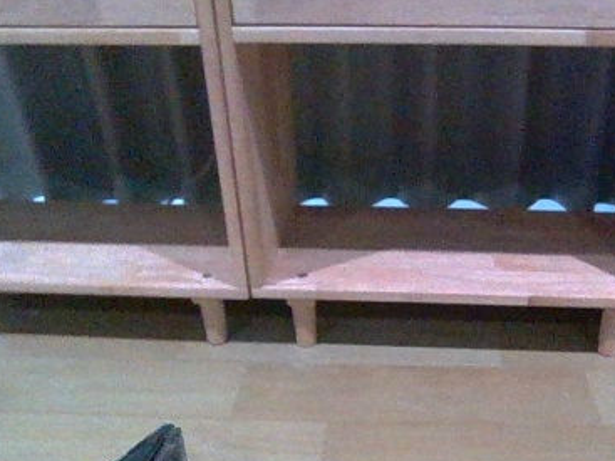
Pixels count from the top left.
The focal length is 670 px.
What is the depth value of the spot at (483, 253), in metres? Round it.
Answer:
1.04 m
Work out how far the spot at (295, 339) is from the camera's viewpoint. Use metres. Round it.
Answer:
1.05 m
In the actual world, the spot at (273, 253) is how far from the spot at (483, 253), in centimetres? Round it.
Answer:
33 cm
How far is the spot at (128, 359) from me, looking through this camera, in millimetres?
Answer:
1041 mm
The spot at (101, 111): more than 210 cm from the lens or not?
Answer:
no
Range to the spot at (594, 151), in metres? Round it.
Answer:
1.10 m
